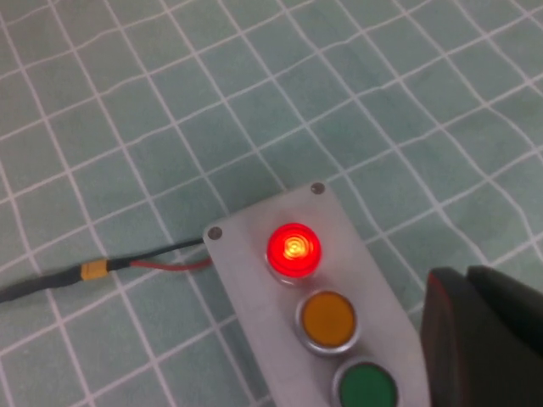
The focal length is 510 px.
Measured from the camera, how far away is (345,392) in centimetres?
22.2

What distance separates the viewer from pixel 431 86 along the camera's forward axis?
386mm

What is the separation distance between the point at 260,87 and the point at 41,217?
18.2 centimetres

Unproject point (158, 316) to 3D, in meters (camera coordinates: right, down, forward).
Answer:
(-0.065, 0.066, 0.316)

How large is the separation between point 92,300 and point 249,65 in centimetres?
21.0

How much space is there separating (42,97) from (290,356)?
281mm

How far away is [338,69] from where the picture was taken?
39.6 centimetres

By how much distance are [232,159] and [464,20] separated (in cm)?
22.2

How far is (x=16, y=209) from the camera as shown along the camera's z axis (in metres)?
0.351

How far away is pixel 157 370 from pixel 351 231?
0.141 metres

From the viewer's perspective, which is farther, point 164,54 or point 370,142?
point 164,54

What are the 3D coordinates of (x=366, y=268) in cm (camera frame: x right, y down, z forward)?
(5.2, 3.0, 25.9)

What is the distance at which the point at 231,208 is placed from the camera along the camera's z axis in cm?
34.6

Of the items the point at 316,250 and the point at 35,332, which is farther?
the point at 35,332

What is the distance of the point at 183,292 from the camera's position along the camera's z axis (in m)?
0.322

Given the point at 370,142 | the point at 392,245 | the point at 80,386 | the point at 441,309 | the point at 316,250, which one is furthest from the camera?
the point at 370,142

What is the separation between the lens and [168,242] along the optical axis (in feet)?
1.106

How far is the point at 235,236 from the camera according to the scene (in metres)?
0.267

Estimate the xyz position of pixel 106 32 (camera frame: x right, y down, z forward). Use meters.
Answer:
(-0.128, -0.143, 0.418)

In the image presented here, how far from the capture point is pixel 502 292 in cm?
9.2

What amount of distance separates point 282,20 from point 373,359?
29.4cm

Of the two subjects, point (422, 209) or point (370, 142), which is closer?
point (422, 209)

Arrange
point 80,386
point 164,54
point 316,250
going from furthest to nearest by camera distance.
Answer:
1. point 164,54
2. point 80,386
3. point 316,250
